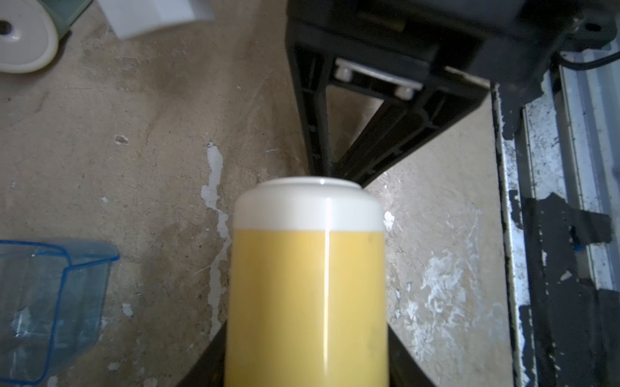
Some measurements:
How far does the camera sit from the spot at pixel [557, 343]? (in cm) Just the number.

12.3

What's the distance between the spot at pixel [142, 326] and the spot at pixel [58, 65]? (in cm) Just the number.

18.0

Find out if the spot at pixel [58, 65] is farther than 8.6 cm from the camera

yes

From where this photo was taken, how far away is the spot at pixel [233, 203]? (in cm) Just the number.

13.7

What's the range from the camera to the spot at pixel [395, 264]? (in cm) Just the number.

13.1

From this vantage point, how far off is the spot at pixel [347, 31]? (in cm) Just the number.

6.0

